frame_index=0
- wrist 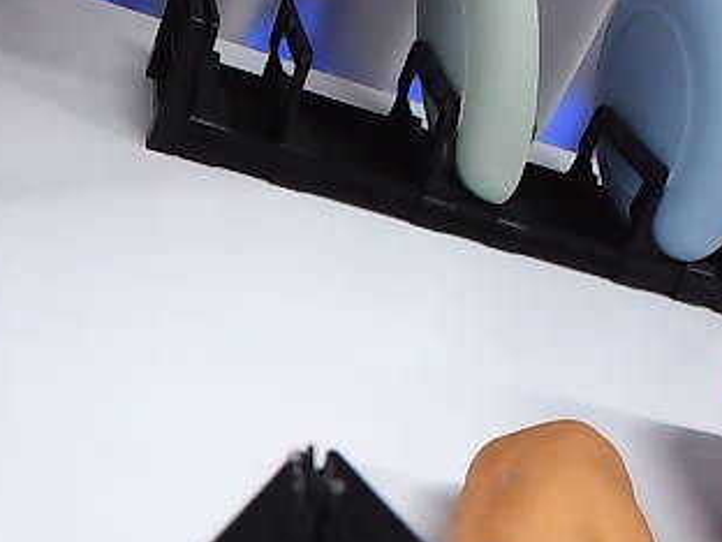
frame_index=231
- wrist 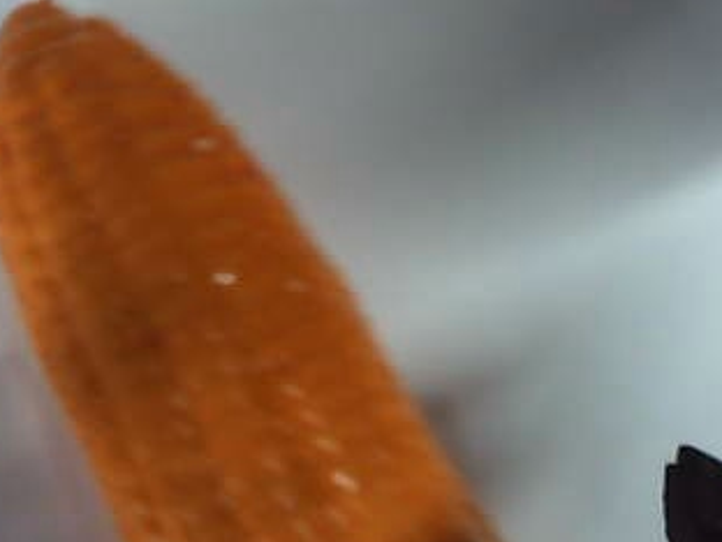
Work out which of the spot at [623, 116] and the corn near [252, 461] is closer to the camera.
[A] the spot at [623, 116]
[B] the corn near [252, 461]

[B]

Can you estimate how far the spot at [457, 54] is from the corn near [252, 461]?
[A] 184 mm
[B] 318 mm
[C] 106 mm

[C]

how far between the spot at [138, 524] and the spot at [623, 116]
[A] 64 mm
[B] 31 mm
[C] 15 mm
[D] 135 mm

[D]

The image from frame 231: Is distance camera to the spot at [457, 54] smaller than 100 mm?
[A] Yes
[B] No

[B]

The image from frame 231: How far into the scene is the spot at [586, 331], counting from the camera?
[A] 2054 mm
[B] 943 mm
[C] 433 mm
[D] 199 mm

[D]

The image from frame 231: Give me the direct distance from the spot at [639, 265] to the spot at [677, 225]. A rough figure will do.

11 mm

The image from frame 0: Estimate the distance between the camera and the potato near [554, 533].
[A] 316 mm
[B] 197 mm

[A]

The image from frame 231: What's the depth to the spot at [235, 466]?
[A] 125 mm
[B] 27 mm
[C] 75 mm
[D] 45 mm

[A]

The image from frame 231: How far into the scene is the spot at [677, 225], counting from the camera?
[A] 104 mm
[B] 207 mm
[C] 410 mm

[B]

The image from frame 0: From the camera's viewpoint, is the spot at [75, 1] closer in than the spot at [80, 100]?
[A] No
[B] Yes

[A]

